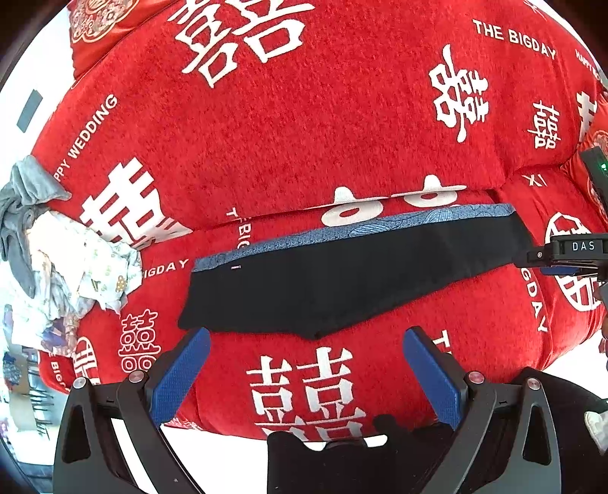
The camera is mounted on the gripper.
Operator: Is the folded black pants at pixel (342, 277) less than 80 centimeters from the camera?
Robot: yes
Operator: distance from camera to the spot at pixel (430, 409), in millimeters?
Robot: 309 millimeters
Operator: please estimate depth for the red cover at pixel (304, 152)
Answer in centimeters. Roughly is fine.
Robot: 42 centimeters
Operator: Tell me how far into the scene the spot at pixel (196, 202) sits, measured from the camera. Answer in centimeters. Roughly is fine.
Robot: 51 centimeters
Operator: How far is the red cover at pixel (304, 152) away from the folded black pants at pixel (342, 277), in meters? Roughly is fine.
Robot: 0.25 meters
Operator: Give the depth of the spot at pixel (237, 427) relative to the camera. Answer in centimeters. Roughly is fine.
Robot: 38 centimeters
